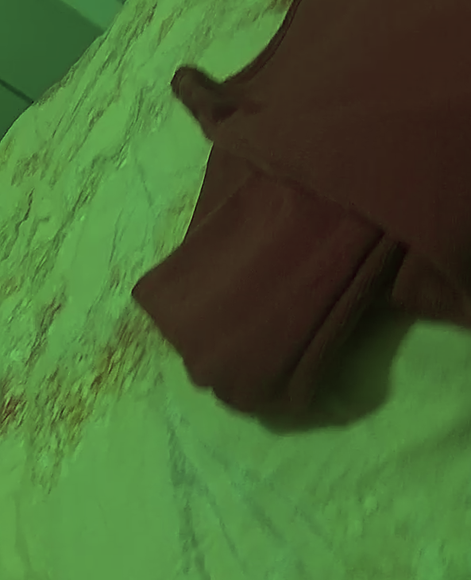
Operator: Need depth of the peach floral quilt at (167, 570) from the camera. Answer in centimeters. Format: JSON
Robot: {"result_cm": 21.6}
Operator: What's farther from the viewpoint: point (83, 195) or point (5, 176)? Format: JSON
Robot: {"result": "point (5, 176)"}
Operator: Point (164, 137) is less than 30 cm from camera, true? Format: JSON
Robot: {"result": false}
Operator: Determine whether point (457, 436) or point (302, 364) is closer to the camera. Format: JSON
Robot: {"result": "point (457, 436)"}
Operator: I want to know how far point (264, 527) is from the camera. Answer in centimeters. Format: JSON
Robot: {"result_cm": 18.5}
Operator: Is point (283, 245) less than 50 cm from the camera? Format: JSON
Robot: {"result": true}
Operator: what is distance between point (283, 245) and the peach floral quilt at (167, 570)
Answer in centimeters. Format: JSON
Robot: {"result_cm": 13.5}
